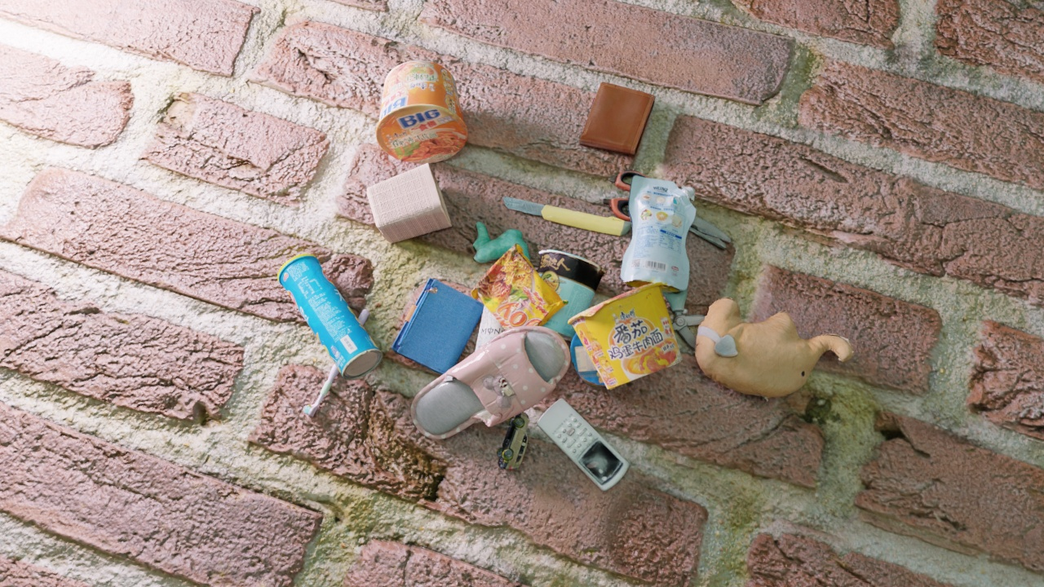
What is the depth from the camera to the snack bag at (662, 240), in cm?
119.9
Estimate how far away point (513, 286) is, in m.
1.09
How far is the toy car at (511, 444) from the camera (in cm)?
112.6
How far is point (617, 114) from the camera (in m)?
1.27
